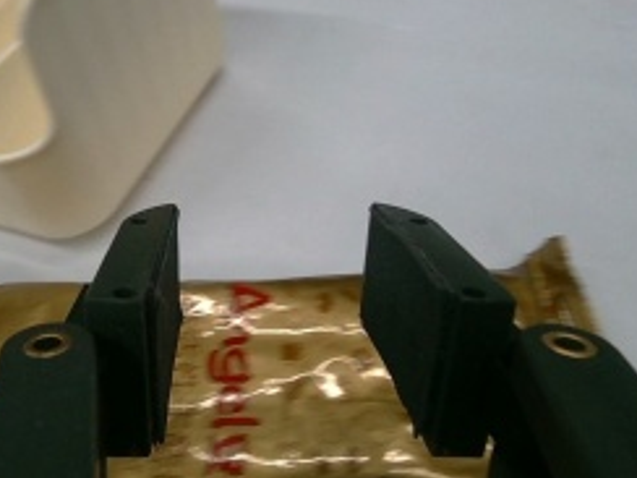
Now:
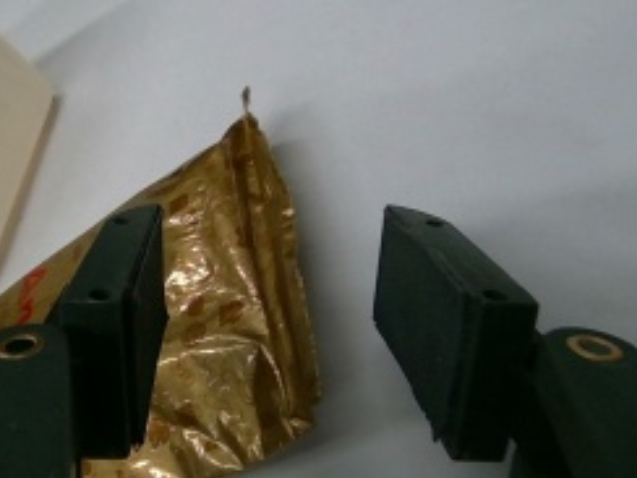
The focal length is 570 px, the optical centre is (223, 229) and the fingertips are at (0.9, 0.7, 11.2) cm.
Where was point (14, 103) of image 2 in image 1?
[195, 47]
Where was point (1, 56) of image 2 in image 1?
out of view
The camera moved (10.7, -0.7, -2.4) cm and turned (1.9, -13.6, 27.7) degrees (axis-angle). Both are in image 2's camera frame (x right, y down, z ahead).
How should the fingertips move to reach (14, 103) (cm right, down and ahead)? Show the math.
In image 1: (195, 47)
Lens distortion: small
With the camera's turn undone = (195, 47) rotated by (-1.9, 13.6, -27.7) degrees = (249, 69)
Disparity in x = 249 - 14 = 235 px
Pixels from centre = 249 - 223 = 26 px
Depth = (focal length * move right - pixels from centre * move ahead) / disparity = (570 * 10.7 - 26 * (-2.4)) / 235 = (6099 - (-62.4)) / 235 = 6161.4 / 235 = 26.2 cm
Right of the camera = (x - centre x) * depth / focal length = (14 - 223) * 26.2 / 570 = -9.6 cm
Down from the camera = (y - centre y) * depth / focal length = (103 - 229) * 26.2 / 570 = -5.8 cm
From the fingertips = (right, down, depth) - fingertips = (-9.6, -5.8, 26.2) - (0.9, 0.7, 11.2) = (-10.5, -6.5, 15.0) cm
If I closed now, would that point be between the fingertips? no
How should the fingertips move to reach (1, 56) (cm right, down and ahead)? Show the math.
In image 1: out of view, so can't triangulate
Depth: about 25.9 cm
Right of the camera = (x - centre x) * depth / focal length = (1 - 223) * 25.9 / 570 = -10.1 cm
Down from the camera = (y - centre y) * depth / focal length = (56 - 229) * 25.9 / 570 = -7.9 cm
From the fingertips = (right, down, depth) - fingertips = (-10.1, -7.9, 25.9) - (0.9, 0.7, 11.2) = (-11.0, -8.6, 14.7) cm
If I closed now, would that point be between the fingertips? no
